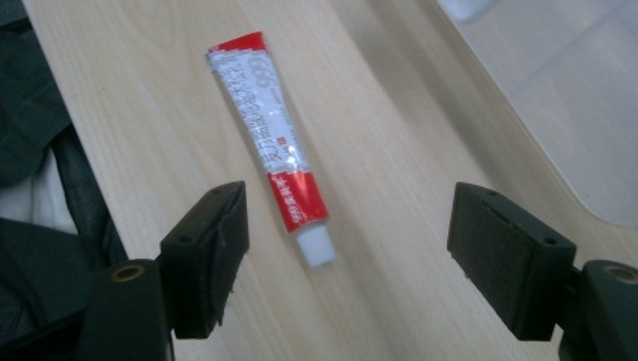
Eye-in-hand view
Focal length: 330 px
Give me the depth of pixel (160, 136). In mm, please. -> 171
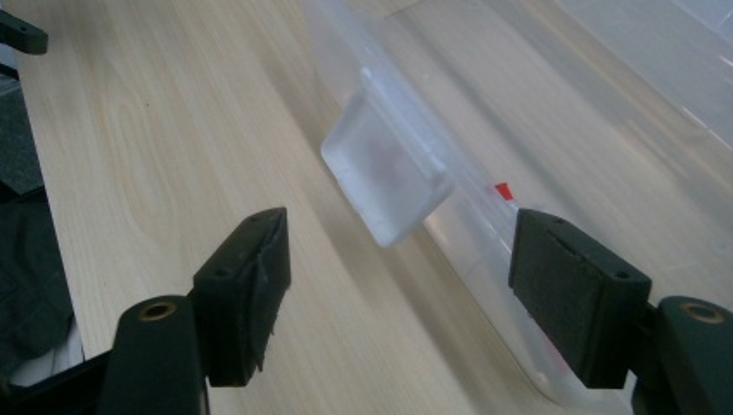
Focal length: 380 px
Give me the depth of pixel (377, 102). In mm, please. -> 165
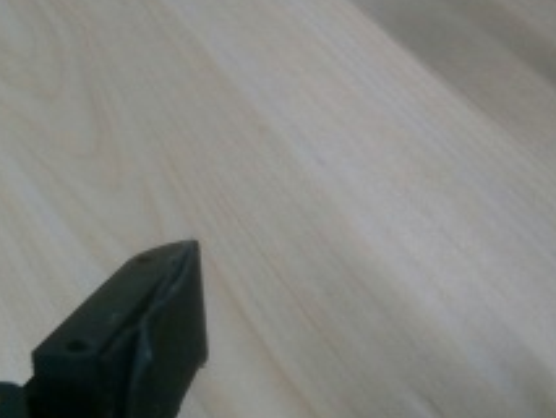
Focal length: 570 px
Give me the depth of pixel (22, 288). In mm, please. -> 161
